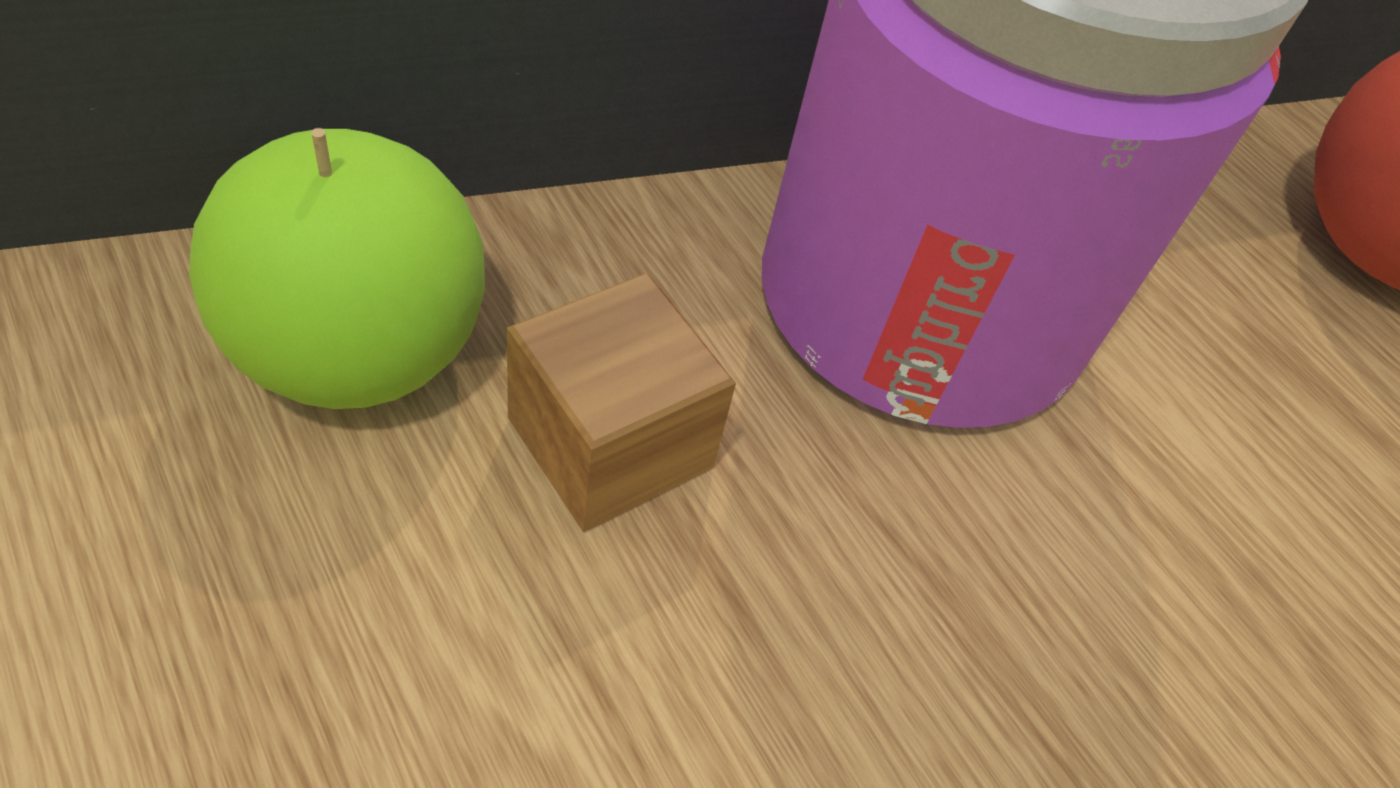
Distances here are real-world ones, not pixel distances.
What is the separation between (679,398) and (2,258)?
0.560 feet

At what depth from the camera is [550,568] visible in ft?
0.761

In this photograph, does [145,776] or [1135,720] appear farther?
[1135,720]

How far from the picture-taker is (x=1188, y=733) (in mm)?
229

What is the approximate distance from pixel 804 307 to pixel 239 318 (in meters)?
0.123

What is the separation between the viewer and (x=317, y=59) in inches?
9.73

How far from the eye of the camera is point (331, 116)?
0.260 m

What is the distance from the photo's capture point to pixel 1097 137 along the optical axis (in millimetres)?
191

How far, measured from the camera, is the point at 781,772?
0.213 m

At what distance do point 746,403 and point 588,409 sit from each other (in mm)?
60

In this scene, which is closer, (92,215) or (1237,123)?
(1237,123)

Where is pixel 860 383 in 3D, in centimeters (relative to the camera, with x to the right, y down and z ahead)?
(3.8, -0.2, 25.8)

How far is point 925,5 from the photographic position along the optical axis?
194 mm

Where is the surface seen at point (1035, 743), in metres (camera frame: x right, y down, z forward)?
(0.069, 0.071, 0.223)

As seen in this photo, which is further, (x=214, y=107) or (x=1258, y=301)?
(x=1258, y=301)

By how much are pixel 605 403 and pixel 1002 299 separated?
84mm

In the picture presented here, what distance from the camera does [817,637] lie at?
0.231m
